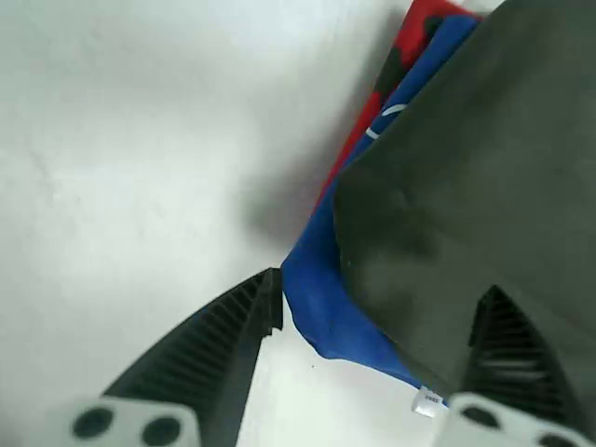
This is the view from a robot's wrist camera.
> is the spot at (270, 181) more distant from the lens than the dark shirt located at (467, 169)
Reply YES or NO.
YES
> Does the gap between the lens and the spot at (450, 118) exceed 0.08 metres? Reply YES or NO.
YES
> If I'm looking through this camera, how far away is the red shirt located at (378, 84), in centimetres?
17.6
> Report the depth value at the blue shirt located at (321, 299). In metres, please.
0.158
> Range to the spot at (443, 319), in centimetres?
14.9
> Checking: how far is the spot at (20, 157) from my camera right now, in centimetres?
19.8
